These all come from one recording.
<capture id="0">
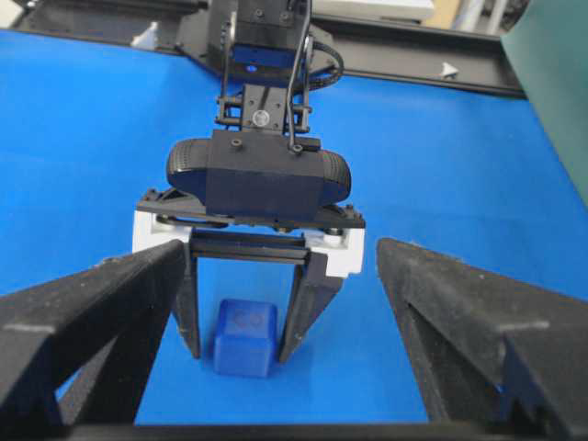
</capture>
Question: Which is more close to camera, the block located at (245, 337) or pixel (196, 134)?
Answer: The block located at (245, 337)

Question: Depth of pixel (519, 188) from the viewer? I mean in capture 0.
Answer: 65.0 centimeters

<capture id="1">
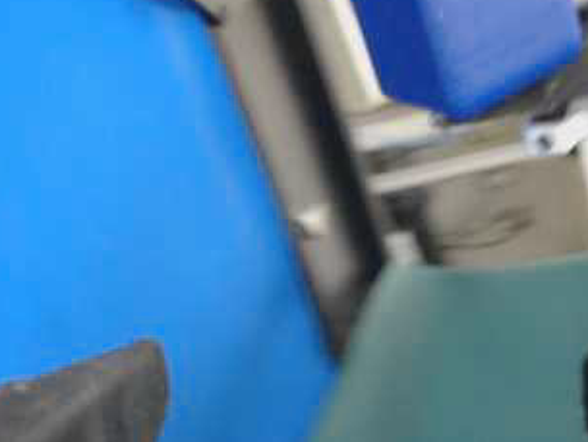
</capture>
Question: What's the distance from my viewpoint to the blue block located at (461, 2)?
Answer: 28.1 centimeters

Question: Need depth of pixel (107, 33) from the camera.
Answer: 67.8 centimeters

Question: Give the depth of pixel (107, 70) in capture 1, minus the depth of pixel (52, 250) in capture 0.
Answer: 19.5 centimeters

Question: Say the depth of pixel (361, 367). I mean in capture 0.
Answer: 44.5 centimeters

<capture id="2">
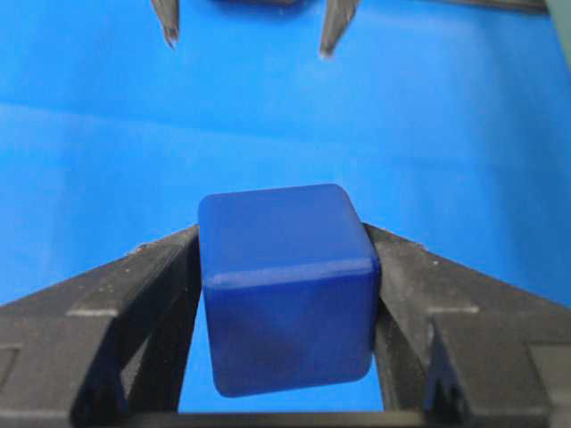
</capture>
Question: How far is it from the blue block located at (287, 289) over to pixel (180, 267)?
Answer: 3.4 centimeters

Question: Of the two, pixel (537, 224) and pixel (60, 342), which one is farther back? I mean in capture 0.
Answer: Pixel (537, 224)

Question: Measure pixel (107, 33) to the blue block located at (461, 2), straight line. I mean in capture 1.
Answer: 42.1 centimeters

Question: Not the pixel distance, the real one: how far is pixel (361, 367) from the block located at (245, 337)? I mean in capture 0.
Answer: 10.5 centimeters

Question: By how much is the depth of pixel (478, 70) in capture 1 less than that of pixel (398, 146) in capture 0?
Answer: 38.2 centimeters

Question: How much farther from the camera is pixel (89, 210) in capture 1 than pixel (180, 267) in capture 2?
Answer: 50.1 centimeters

